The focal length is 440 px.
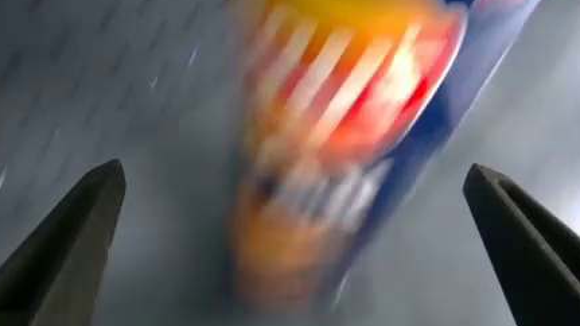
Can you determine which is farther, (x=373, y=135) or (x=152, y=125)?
(x=152, y=125)

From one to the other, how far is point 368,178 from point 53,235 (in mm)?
79

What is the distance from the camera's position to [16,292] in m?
0.08

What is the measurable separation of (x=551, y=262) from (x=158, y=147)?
221 mm

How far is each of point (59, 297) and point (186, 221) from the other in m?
0.16

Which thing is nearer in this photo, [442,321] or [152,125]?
[442,321]

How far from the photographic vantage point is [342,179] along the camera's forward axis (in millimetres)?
119

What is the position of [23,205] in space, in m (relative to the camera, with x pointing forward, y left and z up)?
(0.239, 0.151, -0.024)

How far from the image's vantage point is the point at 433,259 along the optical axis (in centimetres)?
23.4

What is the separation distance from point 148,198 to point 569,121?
0.28m

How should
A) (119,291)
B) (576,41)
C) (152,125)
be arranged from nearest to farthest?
1. (119,291)
2. (152,125)
3. (576,41)

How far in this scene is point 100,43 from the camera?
227 millimetres

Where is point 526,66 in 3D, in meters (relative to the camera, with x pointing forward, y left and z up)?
(0.335, -0.174, 0.069)

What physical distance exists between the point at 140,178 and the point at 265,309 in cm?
10.6

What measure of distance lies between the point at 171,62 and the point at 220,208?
0.10 meters

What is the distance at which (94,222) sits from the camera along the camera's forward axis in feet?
0.34

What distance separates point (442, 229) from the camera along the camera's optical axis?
0.24 meters

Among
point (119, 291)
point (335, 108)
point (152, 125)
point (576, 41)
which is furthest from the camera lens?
point (576, 41)

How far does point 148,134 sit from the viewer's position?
10.59 inches

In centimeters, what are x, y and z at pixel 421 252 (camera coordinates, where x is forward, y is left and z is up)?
(23.6, -7.2, -4.9)

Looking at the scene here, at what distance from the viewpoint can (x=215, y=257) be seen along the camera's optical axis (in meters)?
0.23

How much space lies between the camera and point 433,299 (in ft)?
0.72
